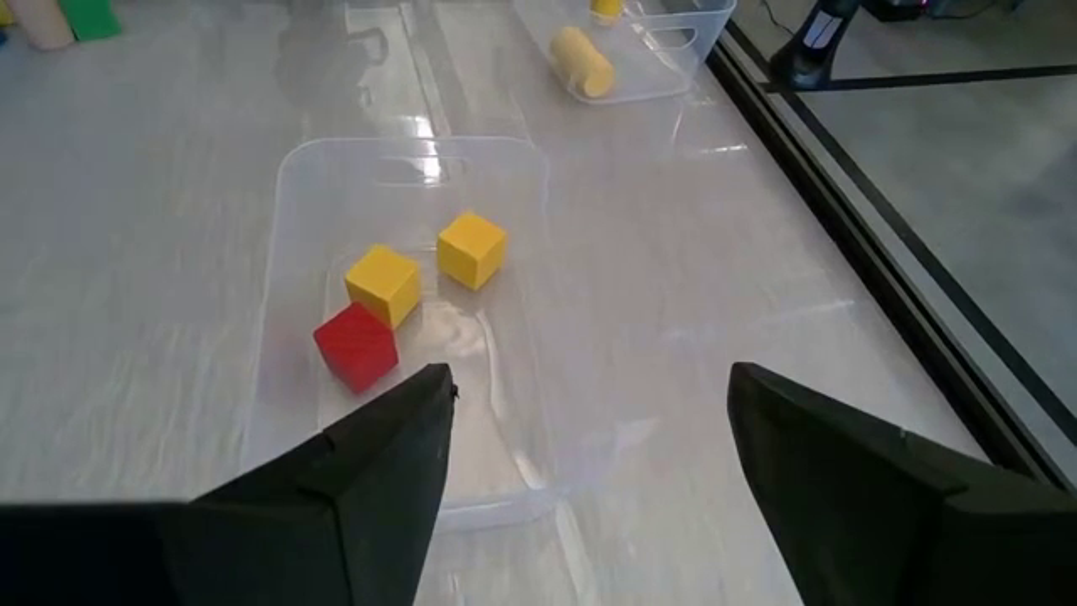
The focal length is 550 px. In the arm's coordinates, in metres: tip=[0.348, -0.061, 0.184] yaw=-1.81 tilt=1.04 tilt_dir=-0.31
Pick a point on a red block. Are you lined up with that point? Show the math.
Red block: pixel (354, 337)
Where the gripper would land if lowered straight down: (513, 590)
Error right in the picture ≈ -0.086 m
Error up in the picture ≈ 0.106 m
Picture right, in the arm's axes = (cos(yaw), sin(yaw)) = (cos(-1.81), sin(-1.81)) = (-0.237, -0.972)
Picture up, in the arm's axes = (-sin(yaw), cos(yaw)) = (0.972, -0.237)
Move = error right · picture right + error up · picture up = -0.086 · (-0.237, -0.972) + 0.106 · (0.972, -0.237) = (0.123, 0.058) m
New position = tip + move = (0.348, -0.061) + (0.123, 0.058) = (0.471, -0.003) m
Length of the move = √(0.123² + 0.058²) = 0.136 m
Lined up (within 0.02 m)? 0.136 ≥ 0.02, so no
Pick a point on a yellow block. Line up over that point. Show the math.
Yellow block: pixel (382, 275)
Where the gripper would land if lowered straight down: (513, 590)
Error right in the picture ≈ -0.080 m
Error up in the picture ≈ 0.146 m
Picture right, in the arm's axes = (cos(yaw), sin(yaw)) = (cos(-1.81), sin(-1.81)) = (-0.237, -0.972)
Picture up, in the arm's axes = (-sin(yaw), cos(yaw)) = (0.972, -0.237)
Move = error right · picture right + error up · picture up = -0.080 · (-0.237, -0.972) + 0.146 · (0.972, -0.237) = (0.161, 0.043) m
New position = tip + move = (0.348, -0.061) + (0.161, 0.043) = (0.509, -0.018) m
Length of the move = √(0.161² + 0.043²) = 0.167 m
Lined up before moving (within 0.02 m)? 0.167 ≥ 0.02, so no
